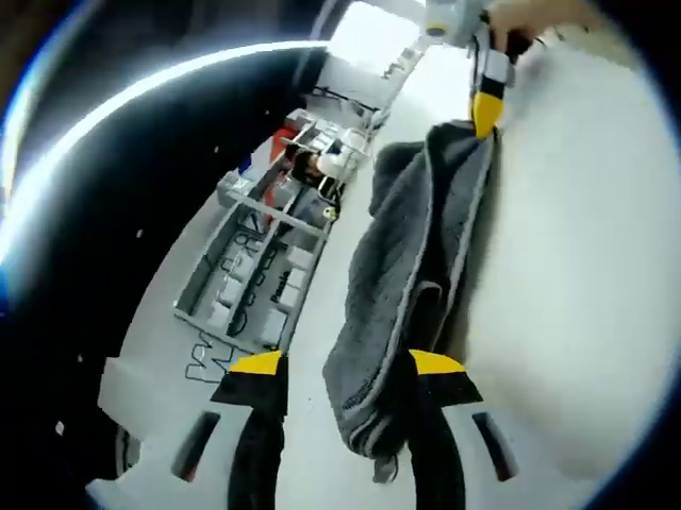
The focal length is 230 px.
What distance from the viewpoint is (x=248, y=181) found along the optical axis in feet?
9.205

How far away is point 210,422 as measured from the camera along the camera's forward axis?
0.054 m

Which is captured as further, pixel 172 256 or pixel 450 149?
pixel 172 256

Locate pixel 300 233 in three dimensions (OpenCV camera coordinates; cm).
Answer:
(-61.7, -30.1, 312.4)

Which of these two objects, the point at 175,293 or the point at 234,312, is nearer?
the point at 234,312

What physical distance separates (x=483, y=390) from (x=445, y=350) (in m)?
0.050

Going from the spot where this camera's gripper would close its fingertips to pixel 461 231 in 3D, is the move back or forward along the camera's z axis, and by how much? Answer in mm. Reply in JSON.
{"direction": "forward", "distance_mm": 40}

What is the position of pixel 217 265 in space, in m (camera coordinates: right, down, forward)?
(-1.676, 0.138, 2.647)

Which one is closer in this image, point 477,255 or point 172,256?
point 477,255

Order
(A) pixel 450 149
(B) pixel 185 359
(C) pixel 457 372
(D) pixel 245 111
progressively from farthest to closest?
(D) pixel 245 111 → (B) pixel 185 359 → (A) pixel 450 149 → (C) pixel 457 372

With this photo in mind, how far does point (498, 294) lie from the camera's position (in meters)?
0.121

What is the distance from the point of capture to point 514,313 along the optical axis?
102 mm

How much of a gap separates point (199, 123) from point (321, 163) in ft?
8.061

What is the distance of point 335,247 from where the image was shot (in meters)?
0.886

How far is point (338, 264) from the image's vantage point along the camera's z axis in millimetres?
667

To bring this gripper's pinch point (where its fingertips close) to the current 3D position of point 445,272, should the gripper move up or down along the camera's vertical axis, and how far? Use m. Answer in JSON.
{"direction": "up", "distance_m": 0.037}

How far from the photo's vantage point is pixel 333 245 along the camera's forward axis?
3.169 ft

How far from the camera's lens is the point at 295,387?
530mm

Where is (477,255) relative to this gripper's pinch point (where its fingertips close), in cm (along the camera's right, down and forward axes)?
(10.6, -5.0, 3.1)

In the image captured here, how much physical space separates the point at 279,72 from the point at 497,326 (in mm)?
5346

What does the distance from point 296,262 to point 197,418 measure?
270.4cm

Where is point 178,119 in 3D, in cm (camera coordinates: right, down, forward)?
(-205.8, -167.4, 183.3)

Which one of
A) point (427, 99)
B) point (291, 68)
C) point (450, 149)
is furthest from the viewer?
point (291, 68)

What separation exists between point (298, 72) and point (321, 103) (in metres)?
1.084

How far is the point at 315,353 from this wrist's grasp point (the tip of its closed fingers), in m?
0.409

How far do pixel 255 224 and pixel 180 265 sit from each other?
50.65 inches

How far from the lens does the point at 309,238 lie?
308.3 centimetres
